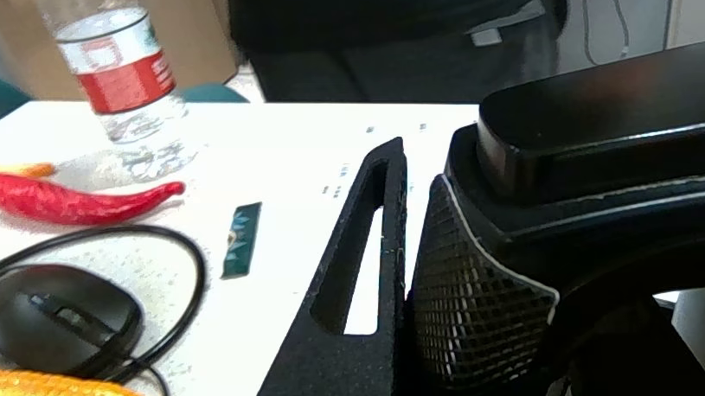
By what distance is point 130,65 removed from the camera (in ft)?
1.391

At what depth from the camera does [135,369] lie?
30.5 centimetres

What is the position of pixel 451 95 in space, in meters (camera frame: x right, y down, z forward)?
(0.104, -0.106, 0.572)

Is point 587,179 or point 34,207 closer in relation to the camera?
point 587,179

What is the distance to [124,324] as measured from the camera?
0.318 meters

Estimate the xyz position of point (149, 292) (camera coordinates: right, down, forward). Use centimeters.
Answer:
(-12.1, 5.7, 35.6)

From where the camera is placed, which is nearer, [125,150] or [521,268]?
[521,268]

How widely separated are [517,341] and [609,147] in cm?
2.7

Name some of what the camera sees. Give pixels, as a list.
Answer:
- water bottle [108,45]

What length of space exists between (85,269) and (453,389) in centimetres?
35.6

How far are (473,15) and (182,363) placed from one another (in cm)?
38.6

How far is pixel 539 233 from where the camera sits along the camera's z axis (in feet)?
0.203

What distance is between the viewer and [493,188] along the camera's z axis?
0.069m

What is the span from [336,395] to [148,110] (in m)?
0.401

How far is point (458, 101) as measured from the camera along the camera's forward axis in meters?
0.572

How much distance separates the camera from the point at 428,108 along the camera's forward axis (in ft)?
1.559

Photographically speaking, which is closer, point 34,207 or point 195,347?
point 195,347

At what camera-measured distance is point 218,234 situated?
0.391 metres
